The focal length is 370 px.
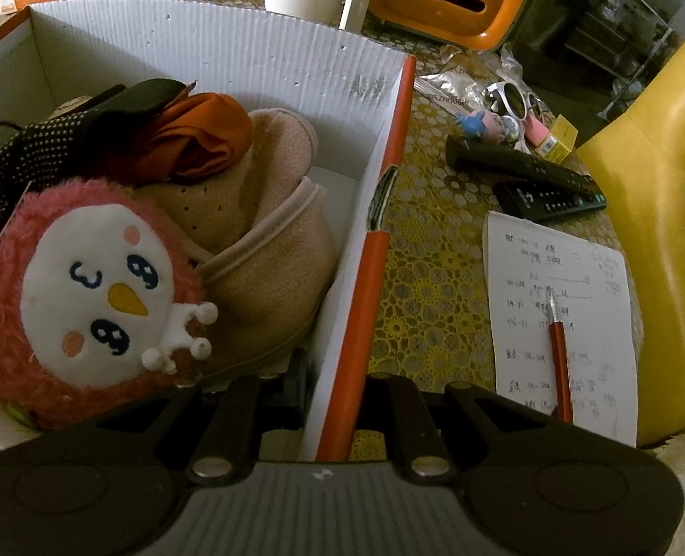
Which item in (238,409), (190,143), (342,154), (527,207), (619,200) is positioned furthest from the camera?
(619,200)

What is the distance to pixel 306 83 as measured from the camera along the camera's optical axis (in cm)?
17.9

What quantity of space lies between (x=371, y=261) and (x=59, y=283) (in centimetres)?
9.4

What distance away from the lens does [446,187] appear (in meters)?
0.280

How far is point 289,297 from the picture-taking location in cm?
16.1

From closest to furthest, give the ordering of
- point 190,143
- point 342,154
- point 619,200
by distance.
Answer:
point 190,143
point 342,154
point 619,200

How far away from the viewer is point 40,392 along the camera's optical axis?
8.3cm

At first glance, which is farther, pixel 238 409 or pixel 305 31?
pixel 305 31

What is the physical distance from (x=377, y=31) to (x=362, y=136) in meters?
0.286

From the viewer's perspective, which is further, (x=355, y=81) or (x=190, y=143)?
(x=355, y=81)

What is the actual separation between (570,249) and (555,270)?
0.032 m

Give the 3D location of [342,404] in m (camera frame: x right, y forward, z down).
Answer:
(0.000, 0.080, 0.029)

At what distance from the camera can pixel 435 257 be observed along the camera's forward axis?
9.79 inches

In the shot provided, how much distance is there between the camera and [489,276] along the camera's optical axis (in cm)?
25.0

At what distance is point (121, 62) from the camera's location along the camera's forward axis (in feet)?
0.598

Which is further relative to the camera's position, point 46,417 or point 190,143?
point 190,143

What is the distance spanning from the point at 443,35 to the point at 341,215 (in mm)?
330

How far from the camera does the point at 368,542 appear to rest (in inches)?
1.61

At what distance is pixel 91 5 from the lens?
14.3cm

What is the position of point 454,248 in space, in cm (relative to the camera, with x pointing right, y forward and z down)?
(8.0, 25.6, -2.0)

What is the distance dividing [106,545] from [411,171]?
286 millimetres

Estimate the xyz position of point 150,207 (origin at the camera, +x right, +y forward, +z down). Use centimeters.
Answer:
(-6.8, 11.8, -2.5)

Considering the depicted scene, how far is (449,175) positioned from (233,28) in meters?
0.199
